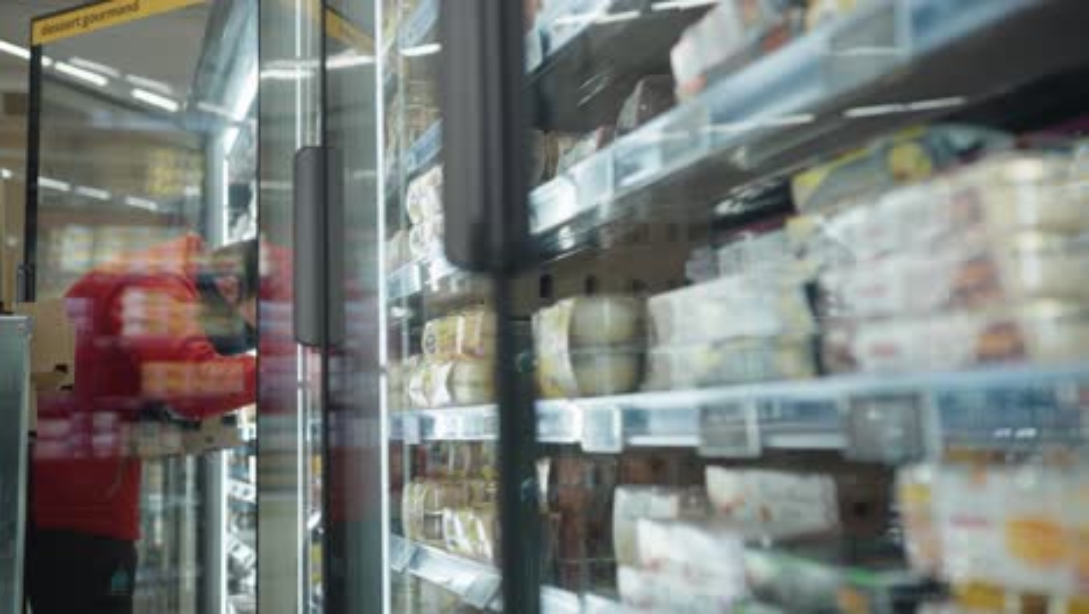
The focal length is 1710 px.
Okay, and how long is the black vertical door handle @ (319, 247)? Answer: roughly 0.31 metres
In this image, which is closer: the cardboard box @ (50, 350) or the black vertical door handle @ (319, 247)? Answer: the black vertical door handle
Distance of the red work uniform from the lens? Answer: roughly 4.13 metres
